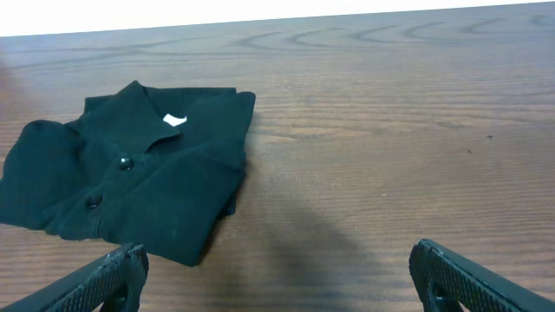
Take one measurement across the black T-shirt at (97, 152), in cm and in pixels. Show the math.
Physical span ~ 19.2 cm
Opposite edges: (20, 136), (239, 183)
Apparent span = sqrt((239 - 20)**2 + (183 - 136)**2) = 224 px
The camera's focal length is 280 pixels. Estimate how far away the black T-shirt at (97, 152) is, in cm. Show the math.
Depth = focal length * physical span / apparent span = 280 * 19.2 / 224 = 24.0 cm
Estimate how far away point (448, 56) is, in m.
0.431
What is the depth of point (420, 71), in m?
0.405
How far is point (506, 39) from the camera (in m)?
0.462
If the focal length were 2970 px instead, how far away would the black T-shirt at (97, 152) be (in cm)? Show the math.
Depth = focal length * physical span / apparent span = 2970 * 19.2 / 224 = 254.6 cm
